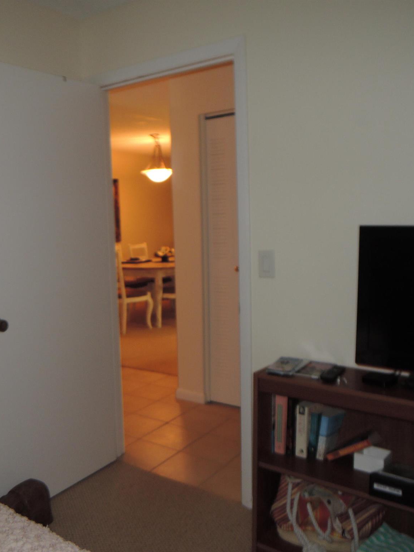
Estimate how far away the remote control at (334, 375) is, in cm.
190.7
